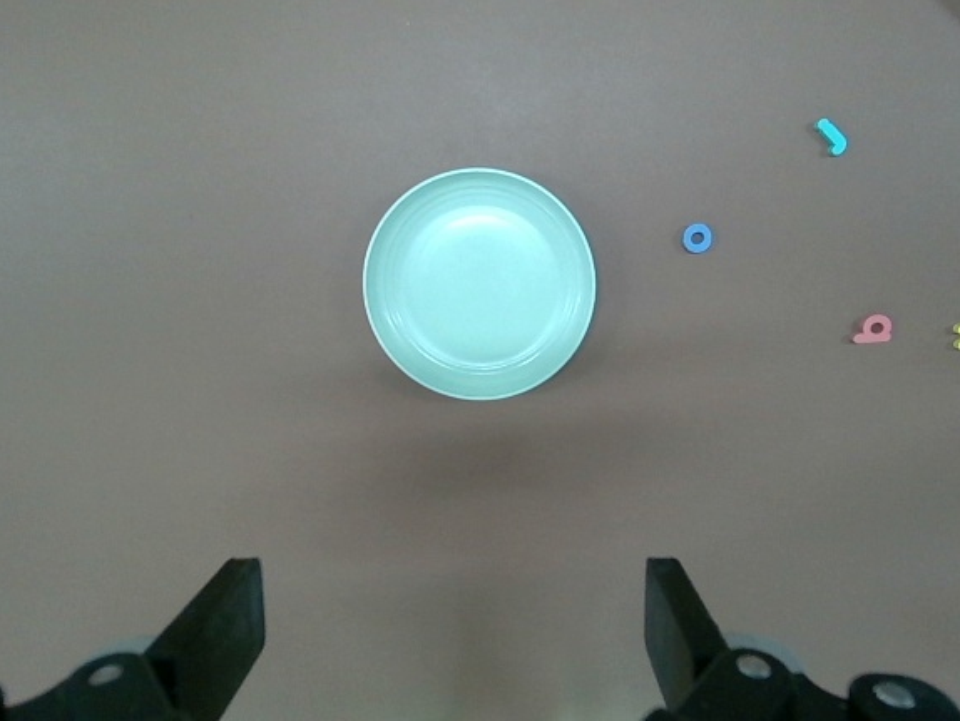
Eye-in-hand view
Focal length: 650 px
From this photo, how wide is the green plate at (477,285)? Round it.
Close to 20cm.
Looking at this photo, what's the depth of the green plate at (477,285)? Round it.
I'd say 57cm.
